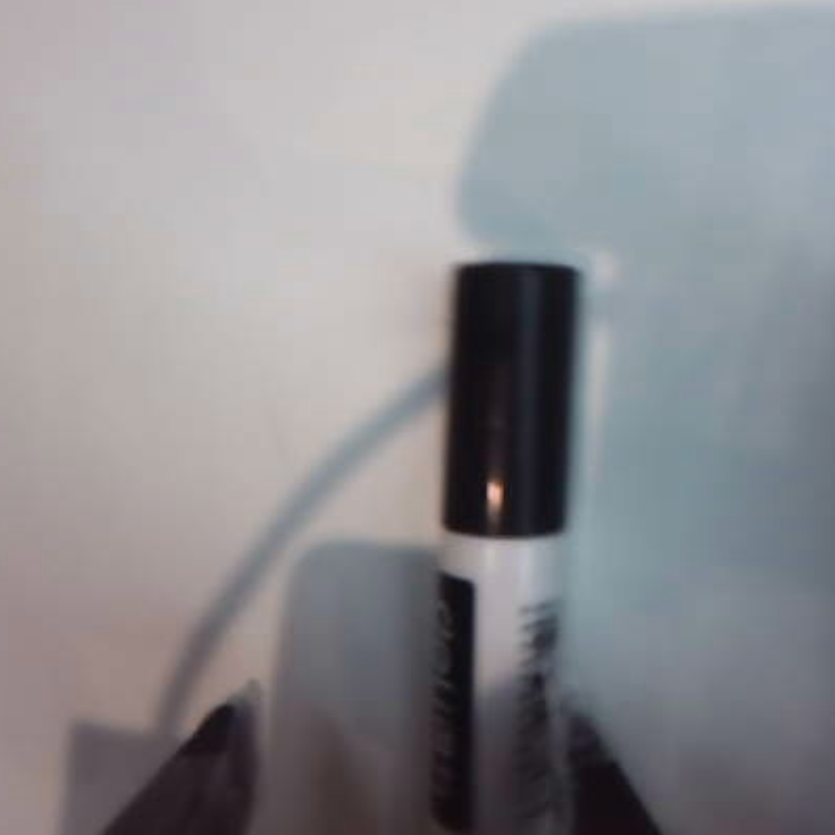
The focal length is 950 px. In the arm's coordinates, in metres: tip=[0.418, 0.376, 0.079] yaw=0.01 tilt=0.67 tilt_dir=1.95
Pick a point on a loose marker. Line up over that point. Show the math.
Loose marker: pixel (506, 475)
Where the gripper would land: (456, 671)
Offset right in the image ~ 0.006 m
Offset up in the image ~ 0.023 m
Image right, in the arm's axes = (cos(yaw), sin(yaw)) = (cos(0.01), sin(0.01)) = (1.000, 0.010)
Image up, in the arm's axes = (-sin(yaw), cos(yaw)) = (-0.010, 1.000)
Move = offset right * image right + offset up * image up = 0.006 * (1.000, 0.010) + 0.023 * (-0.010, 1.000) = (0.006, 0.023) m
Goal = tip + move = (0.418, 0.376) + (0.006, 0.023) = (0.424, 0.399) m
Length of the move = sqrt(0.006**2 + 0.023**2) = 0.024 m
Lined up before moving (within 0.02 m)? 0.024 >= 0.02, so no
